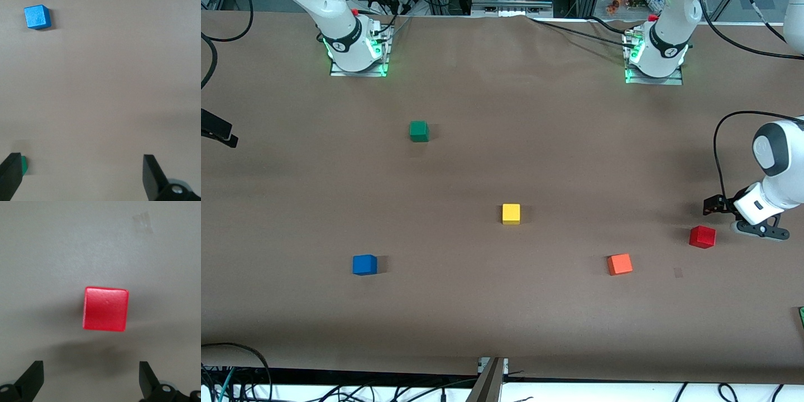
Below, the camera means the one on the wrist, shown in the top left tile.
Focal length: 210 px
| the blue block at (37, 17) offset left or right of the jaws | 13.4 cm left |
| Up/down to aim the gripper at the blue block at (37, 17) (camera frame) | Up |
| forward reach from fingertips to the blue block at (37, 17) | 36.7 cm |
